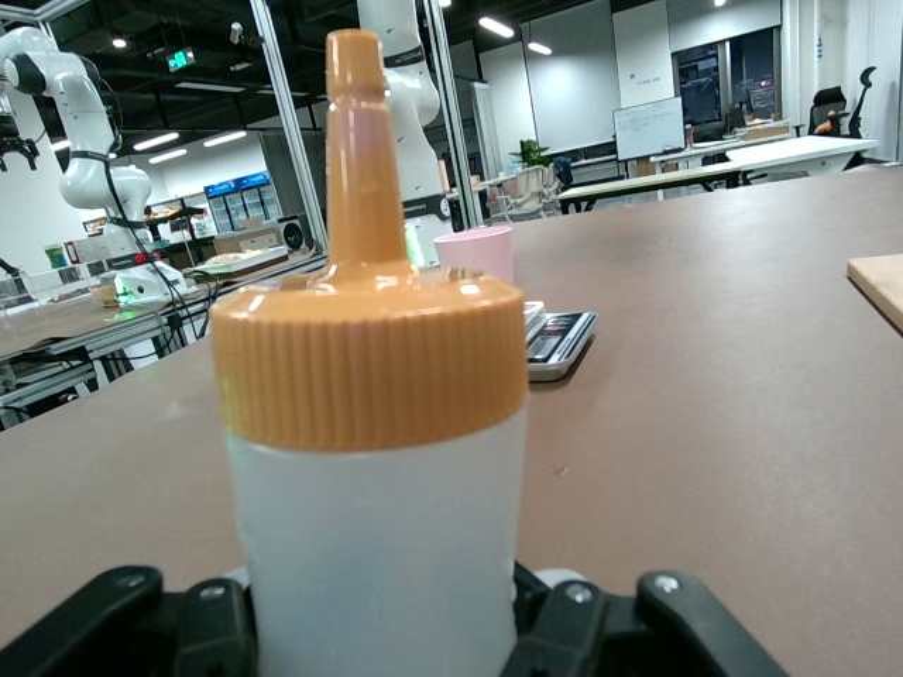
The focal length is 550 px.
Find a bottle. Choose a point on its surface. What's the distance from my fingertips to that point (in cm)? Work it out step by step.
Where the fingertips would meet: at (419, 539), depth: about 16.4 cm
Bottle: at (368, 467), depth: about 7.7 cm
Ahead = object depth - fingertip depth = 7.7 - 16.4 = -8.7 cm
Right of the fingertips: about -0.1 cm
Down from the fingertips: about -4.2 cm
Distance = sqrt(ahead^2 + right^2 + down^2) = sqrt((-8.7)^2 + (-0.1)^2 + (-4.2)^2) = 9.7 cm
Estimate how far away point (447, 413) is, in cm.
7.9
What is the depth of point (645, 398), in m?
0.396
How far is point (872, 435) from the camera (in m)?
0.300
